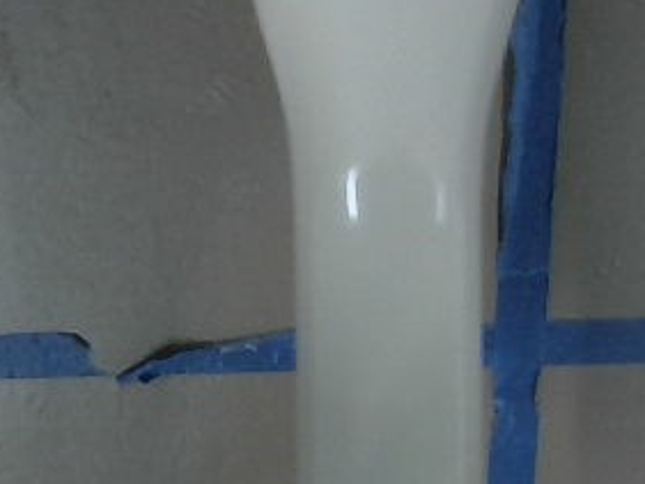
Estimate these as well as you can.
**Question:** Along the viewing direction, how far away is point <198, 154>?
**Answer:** Point <198, 154> sits about 8 in away.

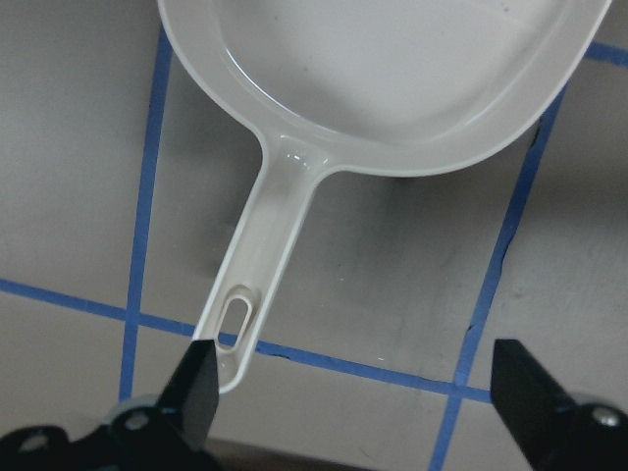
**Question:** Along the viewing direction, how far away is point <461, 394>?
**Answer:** Point <461, 394> sits about 13 in away.

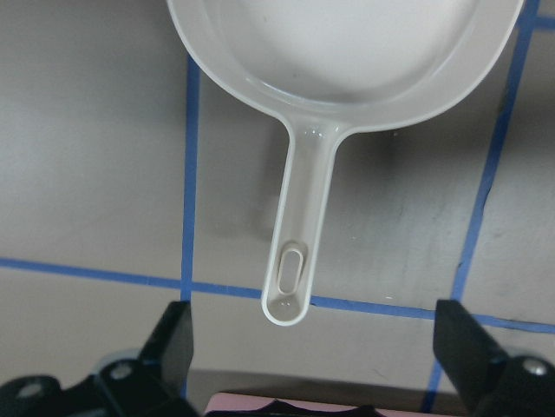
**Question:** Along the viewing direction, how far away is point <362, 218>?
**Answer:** Point <362, 218> sits about 13 in away.

